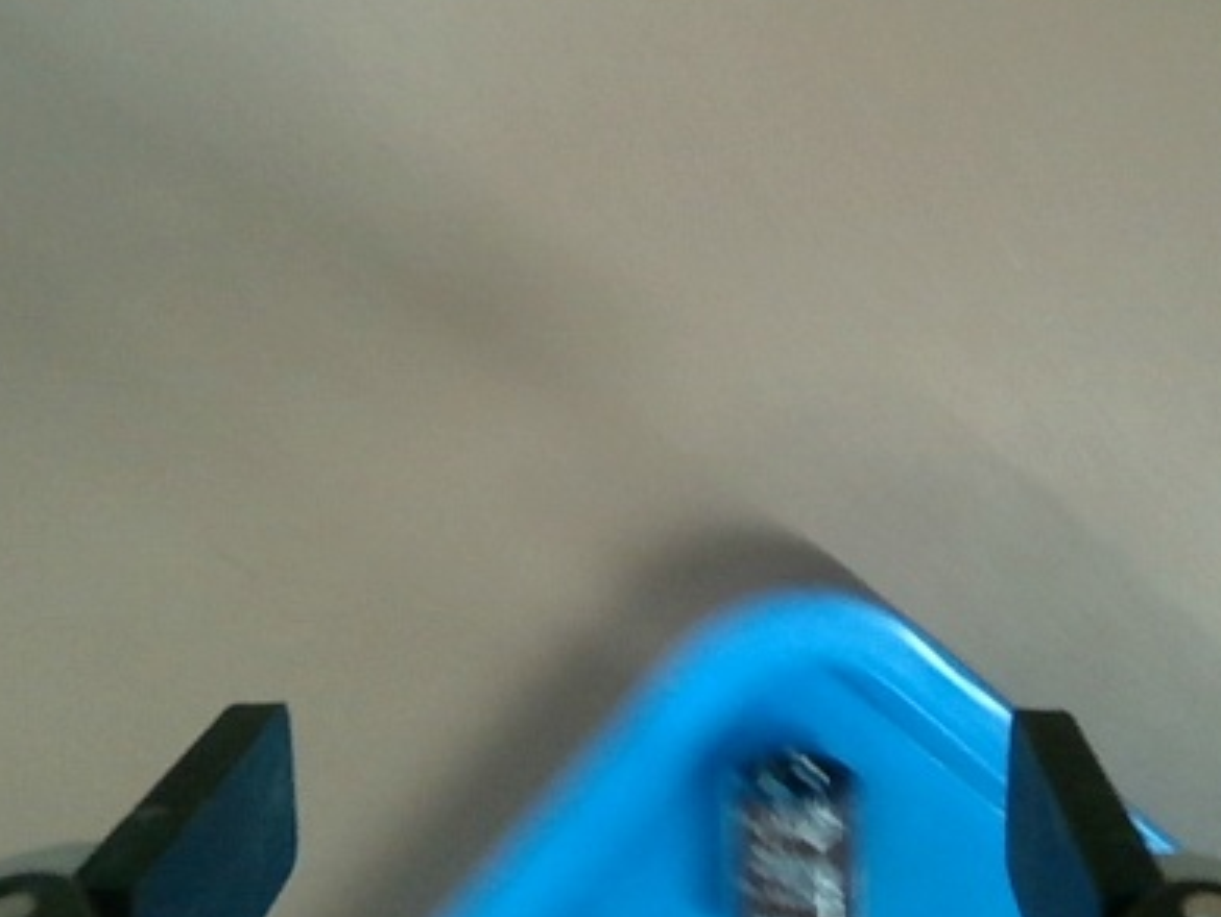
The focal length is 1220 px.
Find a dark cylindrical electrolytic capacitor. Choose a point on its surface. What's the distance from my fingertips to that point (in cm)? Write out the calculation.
Where the fingertips would meet: pixel (650, 775), depth ~ 16.4 cm
Dark cylindrical electrolytic capacitor: pixel (796, 796), depth ~ 27.7 cm
Forward = object depth - fingertip depth = 27.7 - 16.4 = 11.3 cm
Right of the fingertips ~ 2.6 cm
Down from the fingertips ~ 4.8 cm
Distance = sqrt(forward**2 + right**2 + down**2) = sqrt(11.3**2 + 2.6**2 + 4.8**2) = 12.5 cm
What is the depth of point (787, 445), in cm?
28.9
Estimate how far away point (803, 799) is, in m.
0.277
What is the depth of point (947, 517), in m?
0.294
